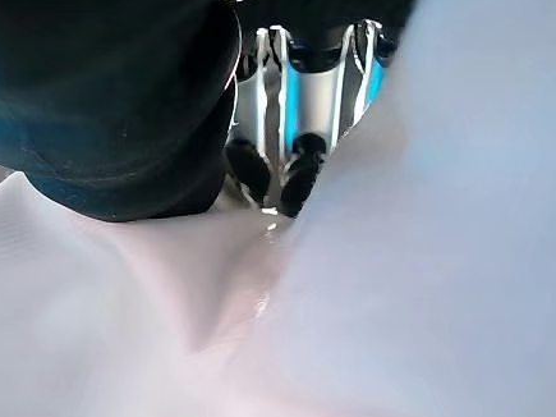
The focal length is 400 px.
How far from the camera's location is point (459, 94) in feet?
0.347

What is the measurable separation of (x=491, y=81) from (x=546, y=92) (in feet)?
0.037

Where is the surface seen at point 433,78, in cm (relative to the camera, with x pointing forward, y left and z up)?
(10.7, -3.7, 3.1)

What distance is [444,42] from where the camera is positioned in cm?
10.4

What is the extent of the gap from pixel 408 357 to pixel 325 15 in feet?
0.279

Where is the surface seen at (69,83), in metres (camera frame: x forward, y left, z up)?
(0.058, 0.030, 0.018)

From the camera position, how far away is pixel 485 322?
100mm

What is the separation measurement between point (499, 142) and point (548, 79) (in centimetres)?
1.5

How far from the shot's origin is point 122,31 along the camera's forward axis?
64mm

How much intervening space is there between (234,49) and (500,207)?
0.238ft

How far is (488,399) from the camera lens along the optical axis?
0.317ft

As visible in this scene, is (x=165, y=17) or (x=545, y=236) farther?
(x=545, y=236)

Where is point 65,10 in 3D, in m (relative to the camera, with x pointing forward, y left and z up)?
(0.062, 0.032, 0.029)

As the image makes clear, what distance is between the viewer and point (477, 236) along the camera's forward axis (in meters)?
0.104

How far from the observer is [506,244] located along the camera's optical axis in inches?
3.95

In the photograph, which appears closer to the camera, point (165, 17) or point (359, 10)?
point (165, 17)

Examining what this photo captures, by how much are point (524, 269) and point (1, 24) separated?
11.2 centimetres

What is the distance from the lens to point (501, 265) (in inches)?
3.95

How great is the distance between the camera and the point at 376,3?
99 mm
